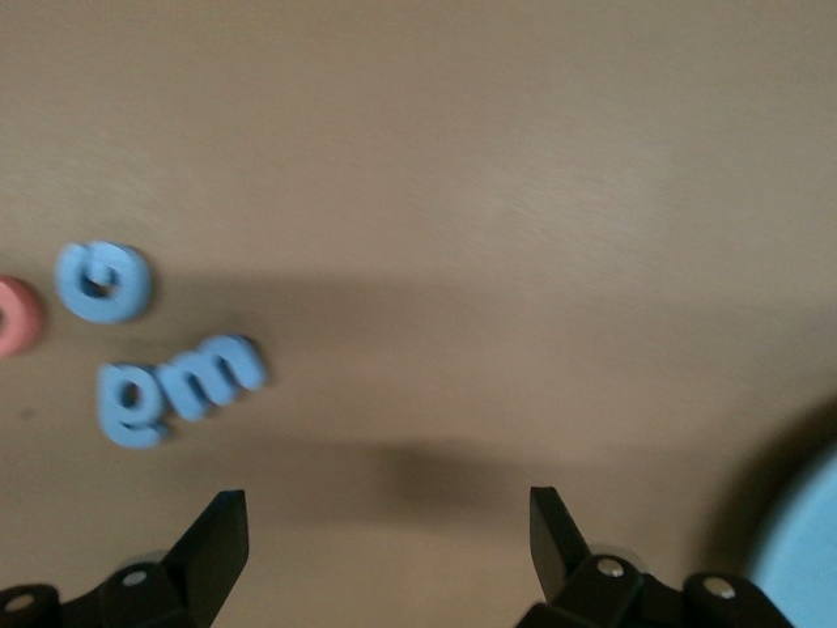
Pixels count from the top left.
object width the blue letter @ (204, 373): 24 mm
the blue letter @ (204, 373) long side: 38 mm
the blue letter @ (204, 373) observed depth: 198 mm
